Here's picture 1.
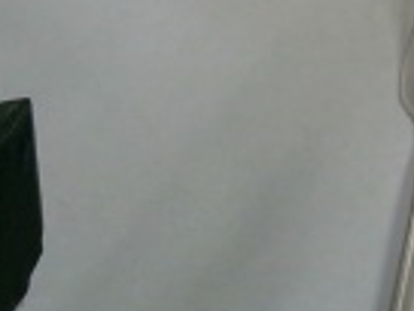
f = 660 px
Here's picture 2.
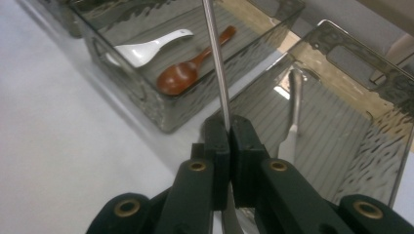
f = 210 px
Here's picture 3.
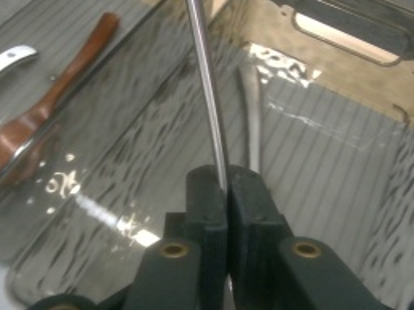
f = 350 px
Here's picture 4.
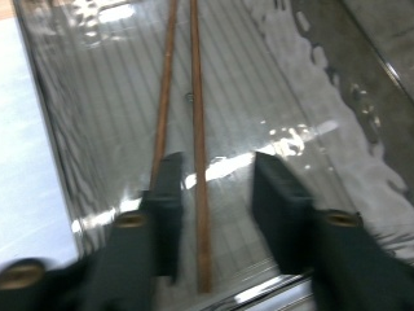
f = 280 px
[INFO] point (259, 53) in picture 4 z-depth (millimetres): 218
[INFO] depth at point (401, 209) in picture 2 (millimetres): 261
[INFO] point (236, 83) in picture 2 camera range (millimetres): 301
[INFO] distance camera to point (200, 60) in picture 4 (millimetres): 212
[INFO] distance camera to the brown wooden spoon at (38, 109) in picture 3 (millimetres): 235
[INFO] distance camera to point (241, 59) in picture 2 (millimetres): 248
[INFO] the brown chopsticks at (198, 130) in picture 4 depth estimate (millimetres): 194
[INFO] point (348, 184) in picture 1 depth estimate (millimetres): 187
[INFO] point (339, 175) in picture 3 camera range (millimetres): 255
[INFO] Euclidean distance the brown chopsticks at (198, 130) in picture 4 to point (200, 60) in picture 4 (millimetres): 57
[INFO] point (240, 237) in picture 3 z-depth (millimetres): 77
